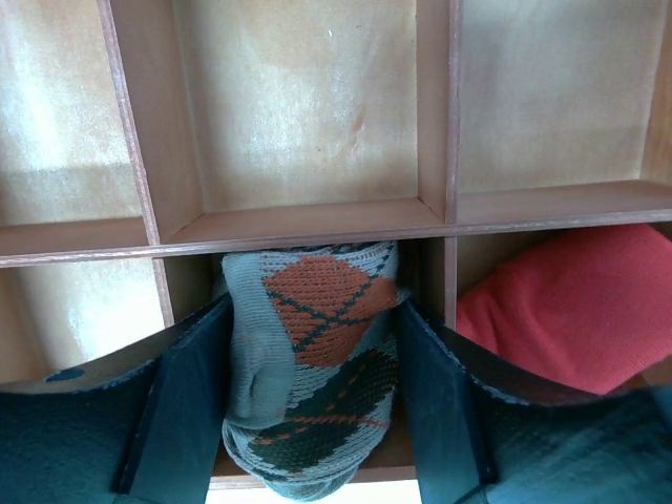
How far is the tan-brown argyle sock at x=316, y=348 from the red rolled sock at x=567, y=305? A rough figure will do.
roughly 8 cm
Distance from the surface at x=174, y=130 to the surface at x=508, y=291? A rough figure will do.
roughly 13 cm
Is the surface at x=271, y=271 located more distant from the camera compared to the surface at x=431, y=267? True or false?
false
